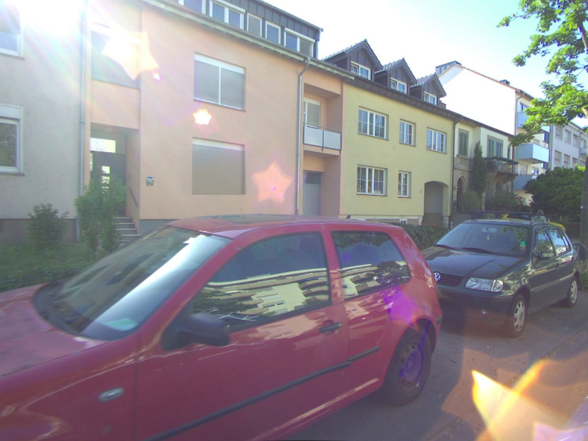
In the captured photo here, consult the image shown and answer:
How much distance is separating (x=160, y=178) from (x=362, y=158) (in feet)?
34.7

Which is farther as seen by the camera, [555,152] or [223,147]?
[555,152]

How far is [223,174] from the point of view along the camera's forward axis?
14558 millimetres

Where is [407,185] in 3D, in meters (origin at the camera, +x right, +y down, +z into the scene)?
(7.04, -2.11, 22.36)

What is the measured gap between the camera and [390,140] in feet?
67.6

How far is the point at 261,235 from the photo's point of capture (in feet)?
7.04

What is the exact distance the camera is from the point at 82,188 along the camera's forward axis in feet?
36.9

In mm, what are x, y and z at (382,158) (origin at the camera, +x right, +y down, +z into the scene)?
(4914, -3339, 20175)

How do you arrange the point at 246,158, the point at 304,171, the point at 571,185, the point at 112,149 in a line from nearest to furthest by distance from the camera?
the point at 112,149 < the point at 246,158 < the point at 304,171 < the point at 571,185

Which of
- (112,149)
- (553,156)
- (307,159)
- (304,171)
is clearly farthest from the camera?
(553,156)

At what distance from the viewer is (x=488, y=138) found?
27188mm

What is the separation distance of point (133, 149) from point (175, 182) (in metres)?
1.76

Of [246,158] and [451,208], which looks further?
[451,208]

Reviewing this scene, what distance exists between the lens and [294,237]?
7.82 ft

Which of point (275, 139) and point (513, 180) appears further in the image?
point (513, 180)

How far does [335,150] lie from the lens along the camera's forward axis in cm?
1800

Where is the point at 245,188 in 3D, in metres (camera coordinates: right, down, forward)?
(-1.97, -1.24, 14.86)

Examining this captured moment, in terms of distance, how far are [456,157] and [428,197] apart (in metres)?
3.35

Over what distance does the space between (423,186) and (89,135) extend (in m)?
18.3

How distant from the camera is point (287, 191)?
16164 millimetres

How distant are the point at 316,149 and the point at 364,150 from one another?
340cm

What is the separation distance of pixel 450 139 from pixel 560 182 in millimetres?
9068

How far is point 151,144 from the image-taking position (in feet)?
41.1
